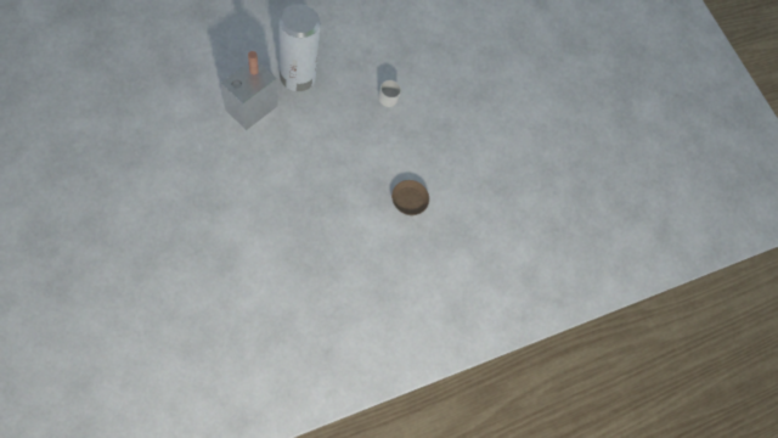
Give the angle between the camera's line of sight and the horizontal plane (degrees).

67

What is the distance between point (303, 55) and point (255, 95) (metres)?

0.083

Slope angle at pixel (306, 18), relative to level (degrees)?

0

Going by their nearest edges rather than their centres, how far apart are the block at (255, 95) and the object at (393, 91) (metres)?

0.151

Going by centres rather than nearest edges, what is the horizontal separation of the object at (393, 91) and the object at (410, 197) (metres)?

0.169

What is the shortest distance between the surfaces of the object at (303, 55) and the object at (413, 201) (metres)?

0.198

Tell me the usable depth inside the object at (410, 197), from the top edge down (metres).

0.008

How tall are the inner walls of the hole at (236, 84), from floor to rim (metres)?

0.005

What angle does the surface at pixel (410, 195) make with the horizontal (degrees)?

0

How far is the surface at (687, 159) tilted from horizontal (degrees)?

0

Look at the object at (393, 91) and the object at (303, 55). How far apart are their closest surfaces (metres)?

0.097

